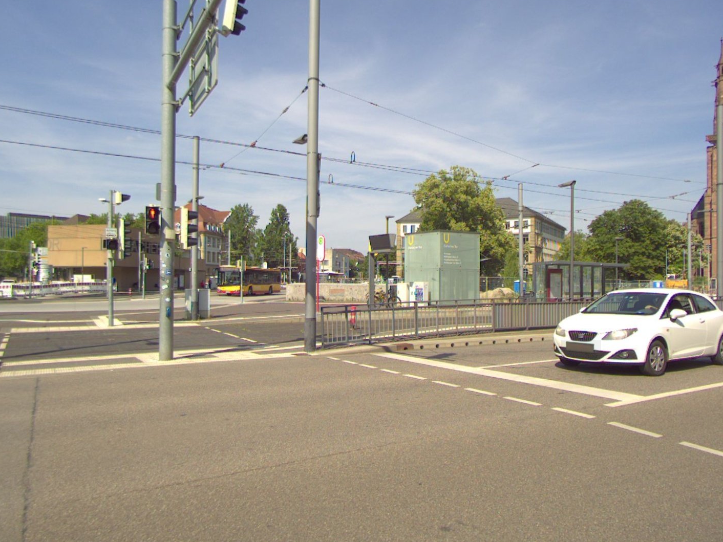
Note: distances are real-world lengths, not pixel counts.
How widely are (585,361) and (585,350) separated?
0.87m

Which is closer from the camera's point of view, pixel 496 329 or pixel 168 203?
pixel 168 203

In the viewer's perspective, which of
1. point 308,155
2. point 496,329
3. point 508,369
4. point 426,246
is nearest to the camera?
point 508,369

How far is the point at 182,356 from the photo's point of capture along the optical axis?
958cm

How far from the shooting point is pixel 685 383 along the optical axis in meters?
7.33

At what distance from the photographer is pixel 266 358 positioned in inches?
380

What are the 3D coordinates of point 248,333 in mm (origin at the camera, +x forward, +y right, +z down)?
(14476, -3305, 1756)

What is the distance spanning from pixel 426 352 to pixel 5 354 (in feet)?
29.1

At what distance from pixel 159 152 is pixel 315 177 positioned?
138 inches

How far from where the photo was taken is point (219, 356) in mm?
9656

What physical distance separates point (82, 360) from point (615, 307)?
31.9ft

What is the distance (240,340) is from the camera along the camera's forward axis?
13.3 meters

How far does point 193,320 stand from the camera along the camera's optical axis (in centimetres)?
1847

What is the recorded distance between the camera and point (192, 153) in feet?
66.9

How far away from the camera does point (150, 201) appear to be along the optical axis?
983cm

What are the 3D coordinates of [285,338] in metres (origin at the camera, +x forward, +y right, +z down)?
(13.01, -1.99, 1.69)

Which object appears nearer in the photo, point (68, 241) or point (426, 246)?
point (426, 246)

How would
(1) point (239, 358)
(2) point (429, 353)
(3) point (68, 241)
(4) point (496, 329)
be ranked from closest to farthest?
(1) point (239, 358)
(2) point (429, 353)
(4) point (496, 329)
(3) point (68, 241)

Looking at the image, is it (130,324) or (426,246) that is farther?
(426,246)

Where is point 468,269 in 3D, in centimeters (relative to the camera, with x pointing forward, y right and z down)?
(2973, 617, -7)

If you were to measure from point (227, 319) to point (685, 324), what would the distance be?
14.6 metres

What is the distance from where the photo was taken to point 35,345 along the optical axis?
11.8 meters

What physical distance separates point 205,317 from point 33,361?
1059 centimetres
